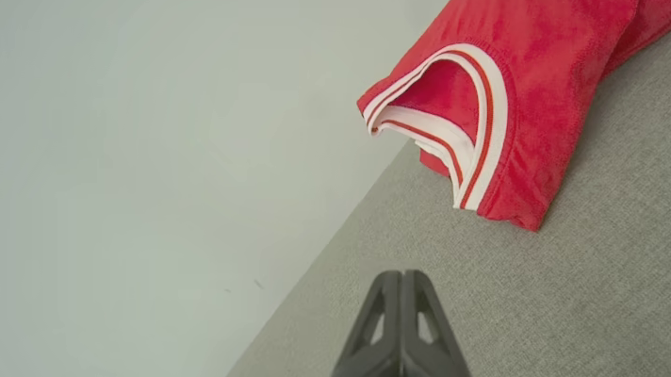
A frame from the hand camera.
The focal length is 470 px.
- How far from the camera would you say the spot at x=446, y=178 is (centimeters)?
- roughly 36.5 cm
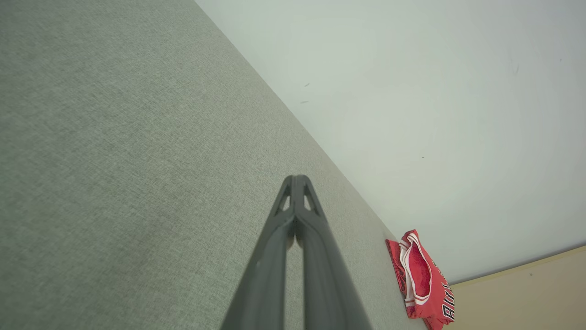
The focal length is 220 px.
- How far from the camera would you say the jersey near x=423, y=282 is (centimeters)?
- roughly 48.8 cm
